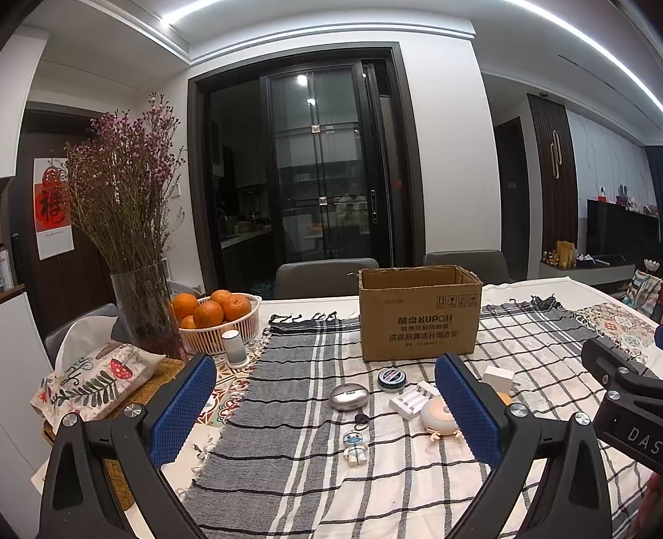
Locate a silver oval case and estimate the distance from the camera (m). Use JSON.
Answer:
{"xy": [349, 396], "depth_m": 0.370}

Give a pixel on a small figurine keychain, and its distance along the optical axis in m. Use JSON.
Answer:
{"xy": [356, 446], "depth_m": 0.279}

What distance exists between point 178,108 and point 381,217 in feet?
5.79

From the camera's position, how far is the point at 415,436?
0.980 feet

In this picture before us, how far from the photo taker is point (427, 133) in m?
1.47

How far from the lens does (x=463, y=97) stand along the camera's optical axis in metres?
1.38

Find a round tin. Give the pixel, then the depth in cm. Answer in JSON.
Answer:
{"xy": [392, 377], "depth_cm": 41.3}

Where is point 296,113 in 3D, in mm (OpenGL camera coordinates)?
(-236, 1095, -1612)

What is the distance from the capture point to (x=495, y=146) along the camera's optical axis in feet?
4.73

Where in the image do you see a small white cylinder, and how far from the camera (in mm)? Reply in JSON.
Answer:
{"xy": [234, 347], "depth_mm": 498}

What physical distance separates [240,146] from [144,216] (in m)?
3.15

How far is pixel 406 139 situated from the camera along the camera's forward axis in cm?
151.5

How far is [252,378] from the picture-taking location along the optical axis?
1.501 ft

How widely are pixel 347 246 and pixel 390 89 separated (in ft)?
3.93

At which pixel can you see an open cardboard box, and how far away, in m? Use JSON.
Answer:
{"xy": [418, 315], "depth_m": 0.457}

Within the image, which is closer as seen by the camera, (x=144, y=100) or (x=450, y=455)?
(x=450, y=455)

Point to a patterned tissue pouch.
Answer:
(94, 380)

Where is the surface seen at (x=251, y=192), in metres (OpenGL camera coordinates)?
(-1.148, 1.116, -3.612)

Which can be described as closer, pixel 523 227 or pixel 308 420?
pixel 308 420

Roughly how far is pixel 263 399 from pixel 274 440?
10.0cm

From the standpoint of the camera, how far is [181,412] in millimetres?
75

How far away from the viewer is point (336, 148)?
1661 mm

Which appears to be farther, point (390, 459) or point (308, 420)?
point (308, 420)
